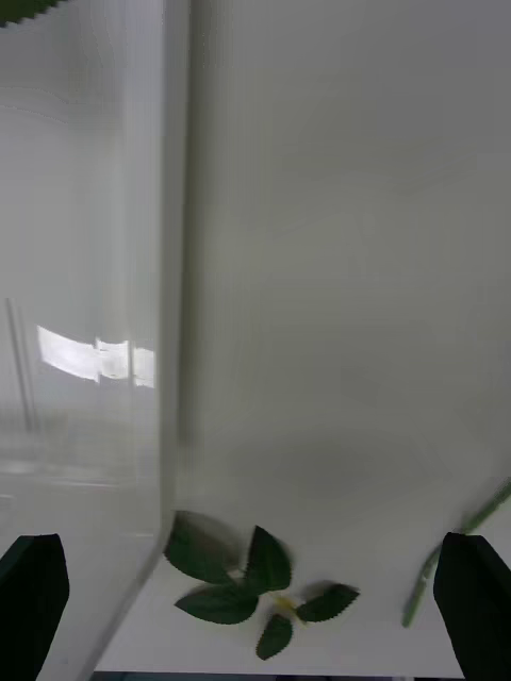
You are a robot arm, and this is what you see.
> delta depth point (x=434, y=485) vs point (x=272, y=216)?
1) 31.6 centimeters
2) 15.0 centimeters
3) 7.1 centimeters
3) 7.1 centimeters
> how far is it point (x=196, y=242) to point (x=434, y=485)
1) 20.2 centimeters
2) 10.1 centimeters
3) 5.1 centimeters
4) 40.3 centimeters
1) 20.2 centimeters
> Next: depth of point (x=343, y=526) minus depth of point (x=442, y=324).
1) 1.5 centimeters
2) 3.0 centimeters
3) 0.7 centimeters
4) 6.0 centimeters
4) 6.0 centimeters
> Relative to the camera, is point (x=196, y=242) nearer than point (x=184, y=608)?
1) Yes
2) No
1) Yes
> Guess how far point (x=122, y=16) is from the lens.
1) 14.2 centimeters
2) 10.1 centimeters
1) 14.2 centimeters
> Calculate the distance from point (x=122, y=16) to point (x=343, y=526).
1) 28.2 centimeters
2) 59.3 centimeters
1) 28.2 centimeters
